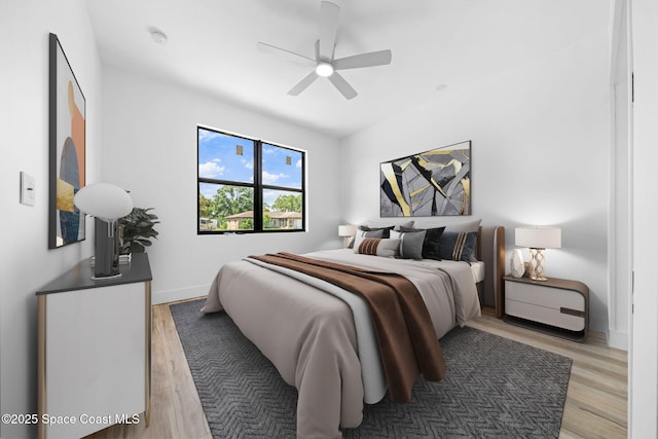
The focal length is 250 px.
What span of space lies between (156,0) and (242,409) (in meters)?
2.94

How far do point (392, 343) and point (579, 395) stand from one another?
1.20 meters

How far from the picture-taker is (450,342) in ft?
6.77

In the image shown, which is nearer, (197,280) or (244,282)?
(244,282)

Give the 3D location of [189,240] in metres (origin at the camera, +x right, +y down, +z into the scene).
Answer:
(-1.87, 0.28, 3.32)

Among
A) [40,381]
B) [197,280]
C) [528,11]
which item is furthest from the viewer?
[197,280]

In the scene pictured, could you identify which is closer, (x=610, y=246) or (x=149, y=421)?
(x=149, y=421)

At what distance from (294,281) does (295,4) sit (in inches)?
85.0

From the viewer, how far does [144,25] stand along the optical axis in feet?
7.16

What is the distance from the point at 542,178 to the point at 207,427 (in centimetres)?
346

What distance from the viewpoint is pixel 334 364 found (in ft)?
3.73

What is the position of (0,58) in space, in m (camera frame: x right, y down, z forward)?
(-1.11, -0.55, 0.83)

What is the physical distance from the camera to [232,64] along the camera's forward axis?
2.68 metres

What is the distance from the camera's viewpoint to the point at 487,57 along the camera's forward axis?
2566 millimetres

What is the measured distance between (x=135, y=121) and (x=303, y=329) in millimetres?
3219

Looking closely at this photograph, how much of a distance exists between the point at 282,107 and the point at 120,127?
199cm

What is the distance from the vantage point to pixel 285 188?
174 inches

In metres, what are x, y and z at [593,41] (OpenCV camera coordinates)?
(2.43, -1.63, 2.27)

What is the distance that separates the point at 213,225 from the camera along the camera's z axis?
3617mm

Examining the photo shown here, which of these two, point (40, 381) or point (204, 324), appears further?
point (204, 324)

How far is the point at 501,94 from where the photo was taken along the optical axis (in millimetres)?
2867

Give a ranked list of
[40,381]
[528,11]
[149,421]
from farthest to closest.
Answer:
[528,11], [149,421], [40,381]

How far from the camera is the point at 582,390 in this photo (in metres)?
1.49
